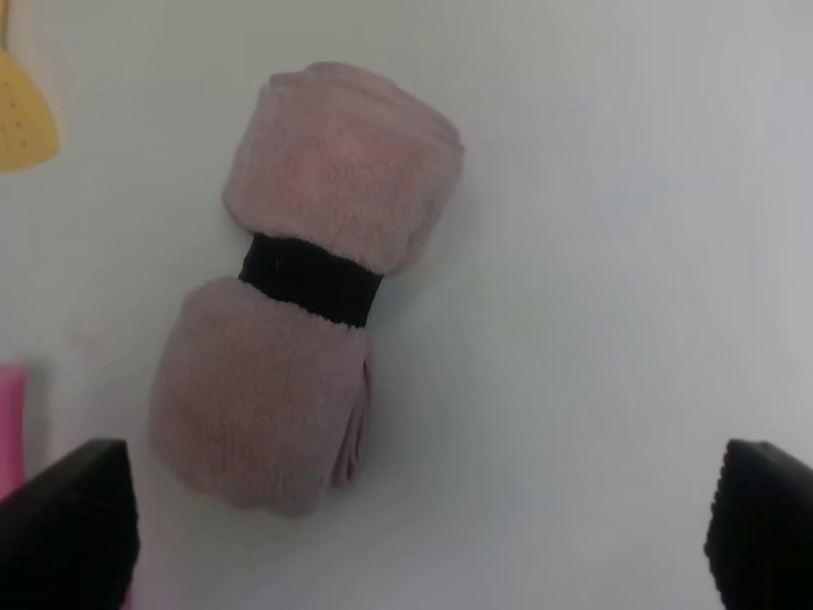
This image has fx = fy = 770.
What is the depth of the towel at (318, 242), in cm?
29.3
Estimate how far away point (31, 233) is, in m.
0.408
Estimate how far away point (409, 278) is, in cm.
35.5
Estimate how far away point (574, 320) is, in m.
0.336
